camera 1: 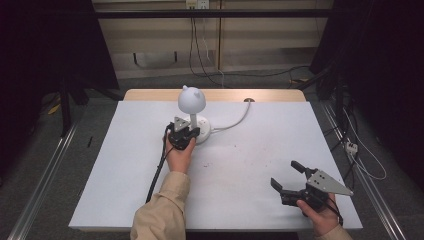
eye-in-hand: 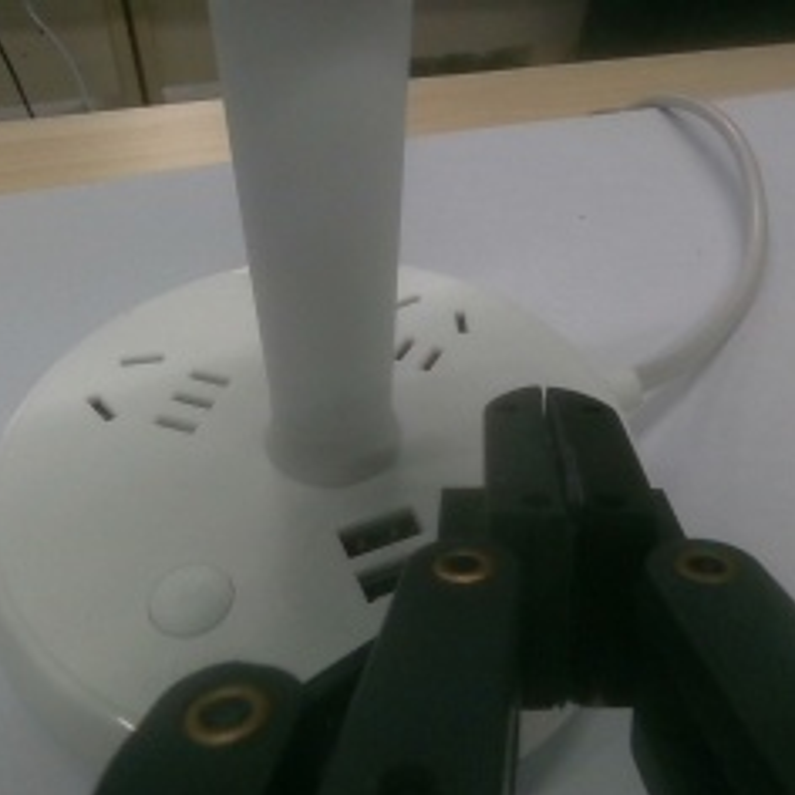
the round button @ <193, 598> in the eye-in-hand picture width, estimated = 12 millimetres
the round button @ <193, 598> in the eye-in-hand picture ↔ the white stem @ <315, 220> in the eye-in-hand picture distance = 58 millimetres
